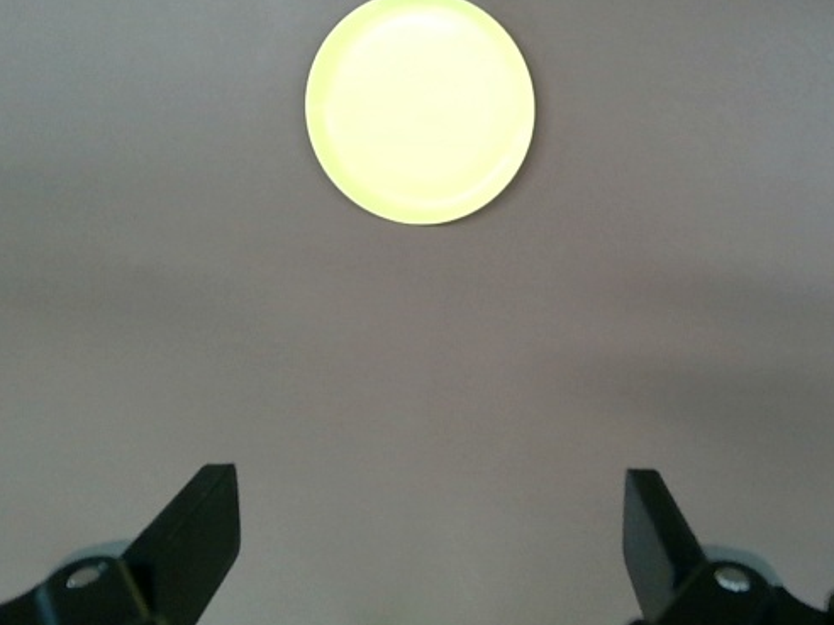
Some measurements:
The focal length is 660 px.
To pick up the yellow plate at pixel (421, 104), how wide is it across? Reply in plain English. The real-world width of the yellow plate at pixel (421, 104) is close to 18.8 cm.
